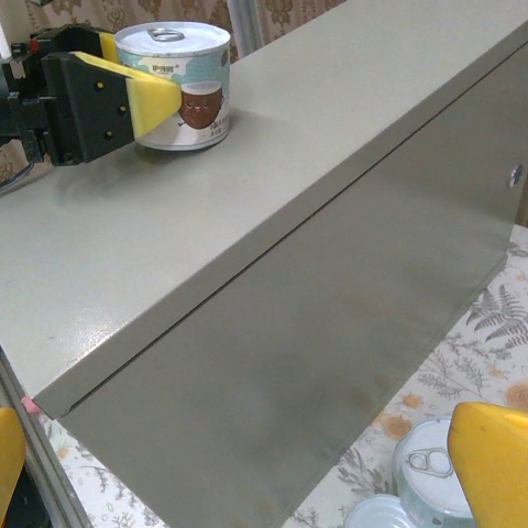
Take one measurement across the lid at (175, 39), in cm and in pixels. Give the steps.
True span ≈ 7.4 cm
Edge pixels: (114, 39), (229, 39)
Apparent span = 229 - 114 = 115 px
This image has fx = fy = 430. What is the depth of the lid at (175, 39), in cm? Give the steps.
Depth = focal length * true span / apparent span = 430 * 7.4 / 115 = 27.7 cm
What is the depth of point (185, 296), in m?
0.210
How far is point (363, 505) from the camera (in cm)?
37.4
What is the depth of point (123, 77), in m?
0.244
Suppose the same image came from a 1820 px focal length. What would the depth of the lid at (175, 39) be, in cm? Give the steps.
Depth = focal length * true span / apparent span = 1820 * 7.4 / 115 = 117.1 cm
